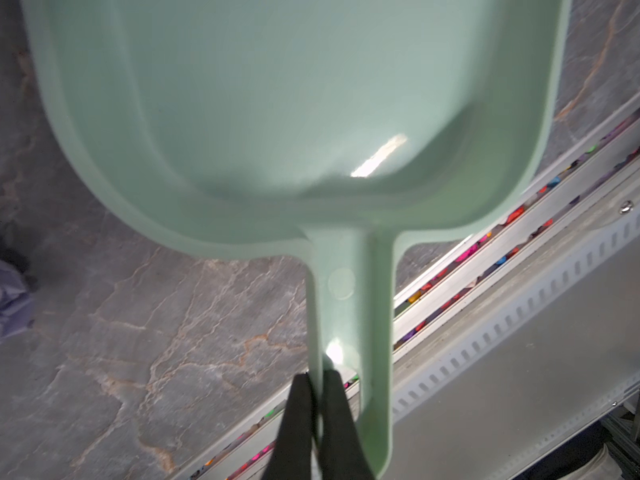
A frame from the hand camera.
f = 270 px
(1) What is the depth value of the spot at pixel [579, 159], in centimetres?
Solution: The depth is 17.0 cm.
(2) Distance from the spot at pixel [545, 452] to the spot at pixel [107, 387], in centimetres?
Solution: That's roughly 67.5 cm.
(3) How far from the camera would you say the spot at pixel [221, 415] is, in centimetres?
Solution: I'd say 17.5 cm.
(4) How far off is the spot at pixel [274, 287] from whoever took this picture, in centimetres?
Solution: 13.9 cm from the camera.
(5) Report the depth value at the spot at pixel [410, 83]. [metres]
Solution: That's 0.099 m.
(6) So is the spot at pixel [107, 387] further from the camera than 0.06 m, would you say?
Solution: Yes
